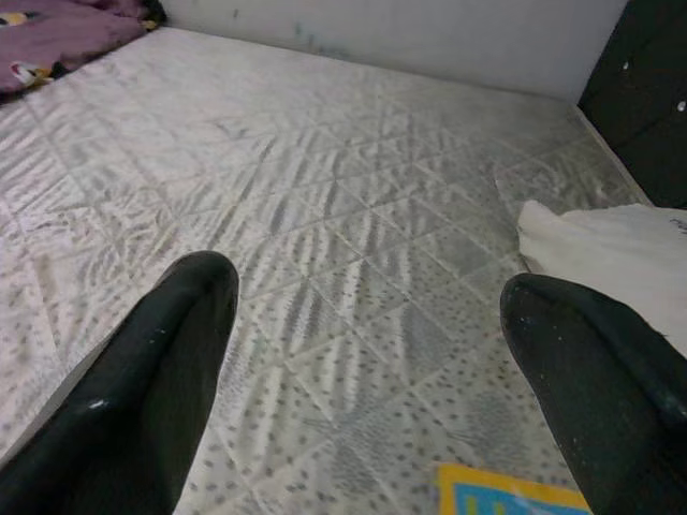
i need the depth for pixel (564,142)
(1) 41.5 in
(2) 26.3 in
(1) 41.5 in
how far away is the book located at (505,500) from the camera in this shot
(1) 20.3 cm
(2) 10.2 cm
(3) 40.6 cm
(3) 40.6 cm
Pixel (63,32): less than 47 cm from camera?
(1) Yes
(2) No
(2) No
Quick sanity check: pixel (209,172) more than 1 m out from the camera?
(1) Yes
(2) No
(2) No
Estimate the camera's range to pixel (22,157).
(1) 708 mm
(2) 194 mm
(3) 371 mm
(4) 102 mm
(1) 708 mm
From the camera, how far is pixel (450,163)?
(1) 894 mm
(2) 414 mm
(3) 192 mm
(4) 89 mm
(1) 894 mm
